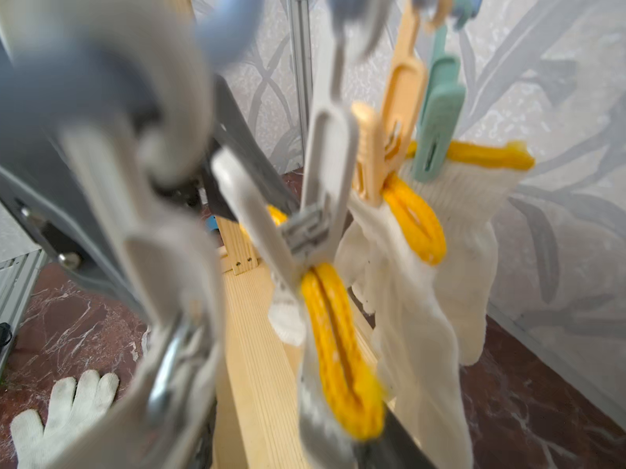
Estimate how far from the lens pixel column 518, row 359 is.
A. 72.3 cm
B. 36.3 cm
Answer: B
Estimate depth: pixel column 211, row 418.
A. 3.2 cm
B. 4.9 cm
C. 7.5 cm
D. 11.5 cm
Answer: C
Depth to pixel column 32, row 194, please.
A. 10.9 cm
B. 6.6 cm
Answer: B
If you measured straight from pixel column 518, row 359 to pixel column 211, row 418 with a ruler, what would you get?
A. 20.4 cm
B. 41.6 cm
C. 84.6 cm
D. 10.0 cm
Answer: B
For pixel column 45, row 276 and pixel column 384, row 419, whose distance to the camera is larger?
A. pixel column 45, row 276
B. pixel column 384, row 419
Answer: A
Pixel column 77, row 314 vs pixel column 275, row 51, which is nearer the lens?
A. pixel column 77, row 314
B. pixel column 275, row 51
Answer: A
